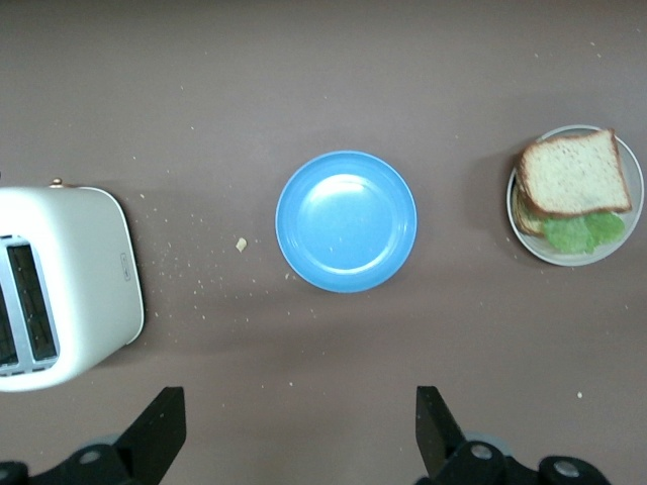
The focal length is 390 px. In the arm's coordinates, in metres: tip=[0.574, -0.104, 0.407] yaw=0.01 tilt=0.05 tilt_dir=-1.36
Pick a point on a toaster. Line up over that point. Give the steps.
Toaster: pixel (71, 290)
Where the gripper would land: (317, 250)
Offset right in the image ≈ -0.265 m
Offset up in the image ≈ -0.015 m
Image right, in the arm's axes = (cos(yaw), sin(yaw)) = (cos(0.01), sin(0.01)) = (1.000, 0.010)
Image up, in the arm's axes = (-sin(yaw), cos(yaw)) = (-0.010, 1.000)
Move = offset right × image right + offset up × image up = -0.265 × (1.000, 0.010) + (-0.015) × (-0.010, 1.000) = (-0.265, -0.018) m
New position = tip + move = (0.574, -0.104) + (-0.265, -0.018) = (0.309, -0.122) m
Distance to move = √((-0.265)² + (-0.018)²) = 0.266 m
Lined up before moving (within 0.02 m)? 0.266 ≥ 0.02, so no
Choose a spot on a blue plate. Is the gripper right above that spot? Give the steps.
Blue plate: pixel (347, 221)
Where the gripper would land: (317, 250)
Offset right in the image ≈ 0.043 m
Offset up in the image ≈ 0.041 m
Image right, in the arm's axes = (cos(yaw), sin(yaw)) = (cos(0.01), sin(0.01)) = (1.000, 0.010)
Image up, in the arm's axes = (-sin(yaw), cos(yaw)) = (-0.010, 1.000)
Move = offset right × image right + offset up × image up = 0.043 × (1.000, 0.010) + 0.041 × (-0.010, 1.000) = (0.043, 0.041) m
New position = tip + move = (0.574, -0.104) + (0.043, 0.041) = (0.617, -0.063) m
Distance to move = √(0.043² + 0.041²) = 0.059 m
Lined up (within 0.02 m)? 0.059 ≥ 0.02, so no
